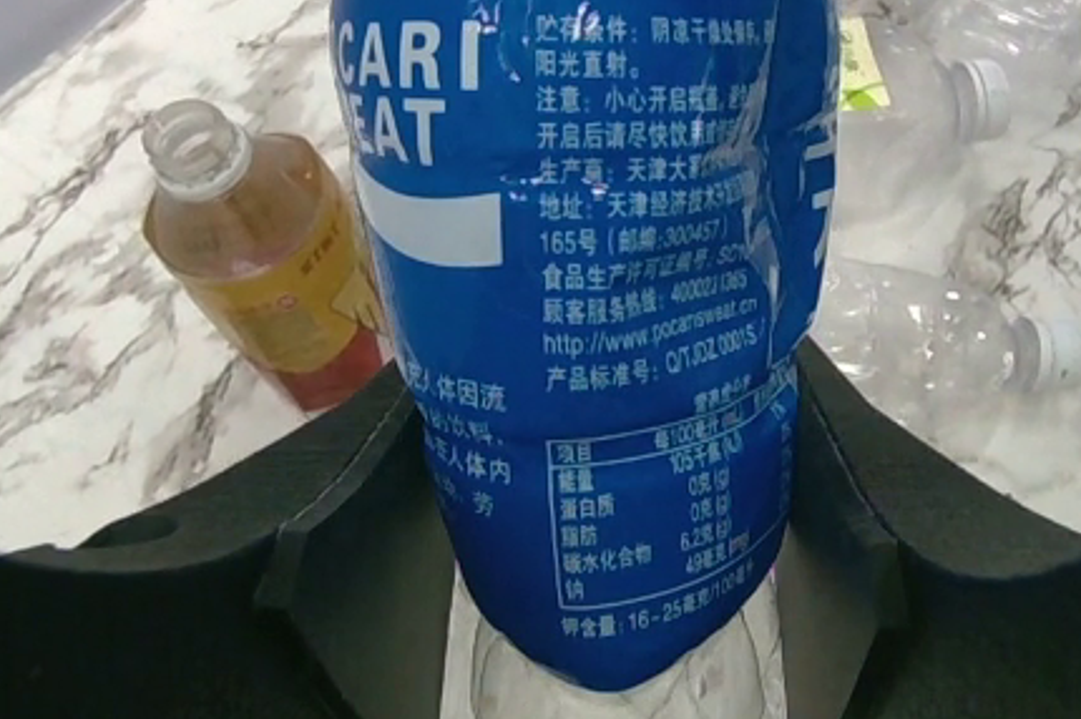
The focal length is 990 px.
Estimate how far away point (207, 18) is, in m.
0.59
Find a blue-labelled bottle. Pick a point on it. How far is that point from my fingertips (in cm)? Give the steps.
Where the fingertips would meet: pixel (619, 348), depth ~ 14.9 cm
Blue-labelled bottle: pixel (587, 8), depth ~ 8.4 cm
Ahead = object depth - fingertip depth = 8.4 - 14.9 = -6.5 cm
Right of the fingertips ~ 0.0 cm
Down from the fingertips ~ -3.7 cm
Distance = sqrt(ahead**2 + right**2 + down**2) = sqrt((-6.5)**2 + 0.0**2 + (-3.7)**2) = 7.5 cm
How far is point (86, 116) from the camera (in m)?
0.55
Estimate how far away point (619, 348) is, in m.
0.09
